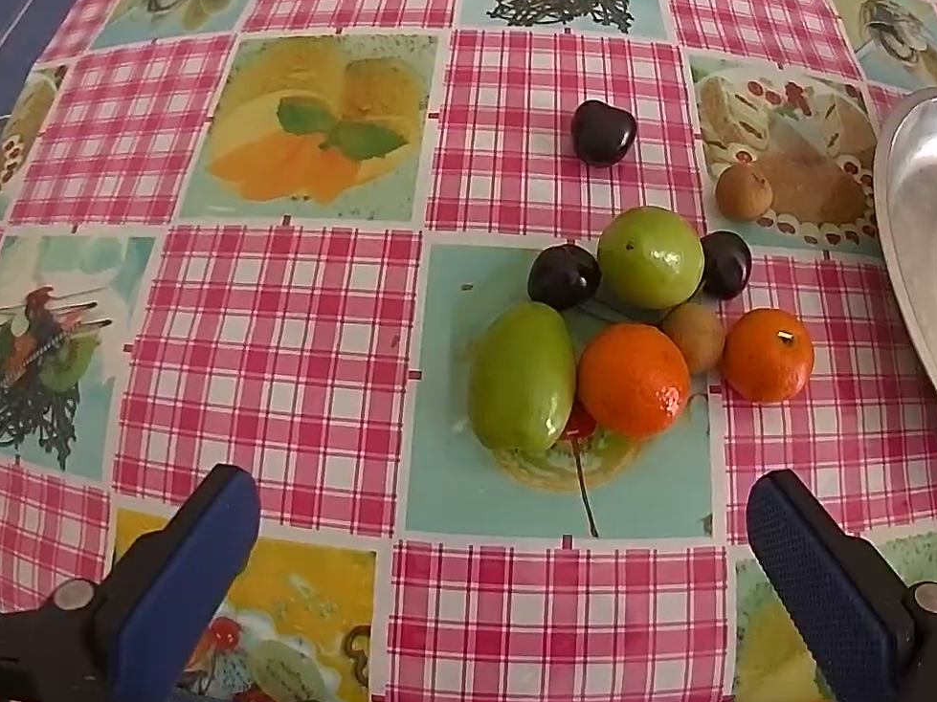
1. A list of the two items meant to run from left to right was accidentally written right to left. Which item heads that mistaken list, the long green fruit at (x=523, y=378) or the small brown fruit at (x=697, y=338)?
the small brown fruit
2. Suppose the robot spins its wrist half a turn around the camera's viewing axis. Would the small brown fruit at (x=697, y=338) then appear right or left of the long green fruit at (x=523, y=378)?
left
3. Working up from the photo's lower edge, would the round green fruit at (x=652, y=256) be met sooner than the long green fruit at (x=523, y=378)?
no
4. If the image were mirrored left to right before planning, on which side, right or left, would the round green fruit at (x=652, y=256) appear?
left
